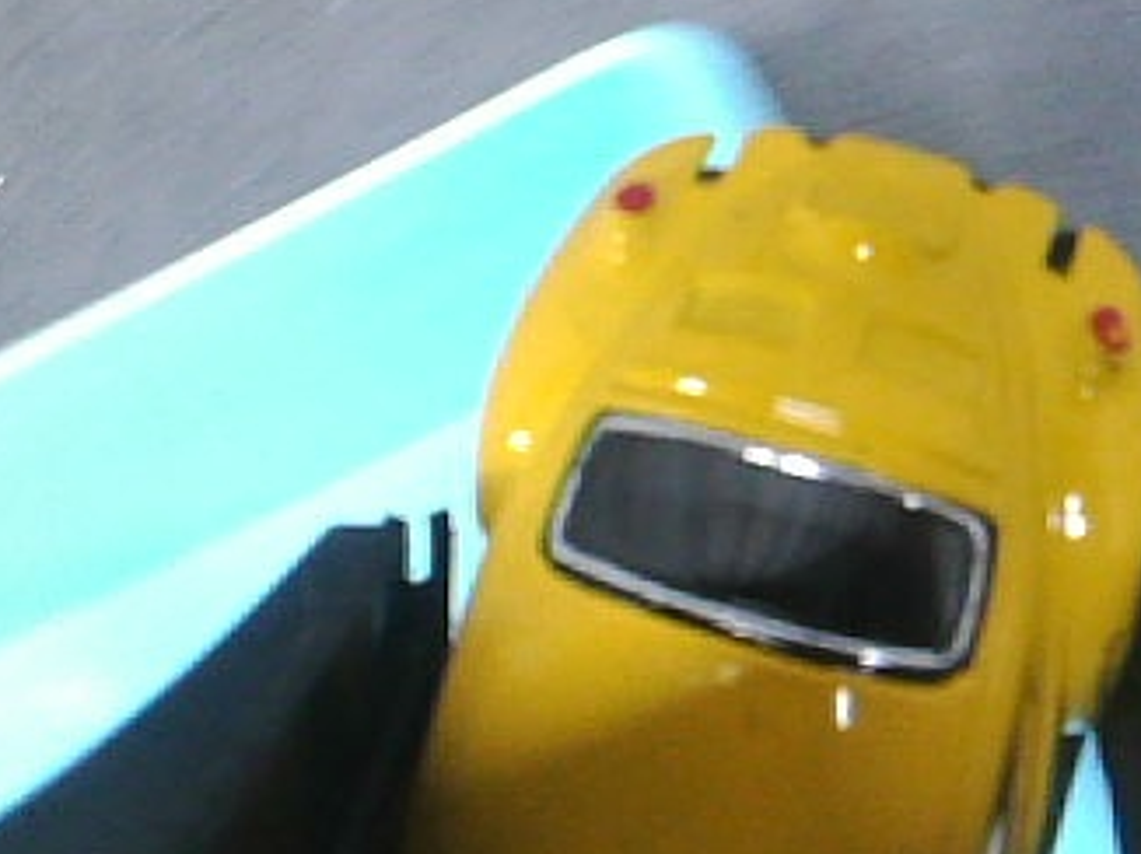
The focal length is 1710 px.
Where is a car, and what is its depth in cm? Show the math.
Position in the image: (820, 460)
Endpoints: (466, 612), (1073, 734)
Span in the image = √((1073 - 466)² + (734 - 612)²) = 619 px
Real span ≈ 3.8 cm
Depth = focal length · real span / span in the image = 1710 · 3.8 / 619 = 10.5 cm
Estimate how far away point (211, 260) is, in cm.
26.9
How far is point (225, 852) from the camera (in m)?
0.080
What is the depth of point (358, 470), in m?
0.360
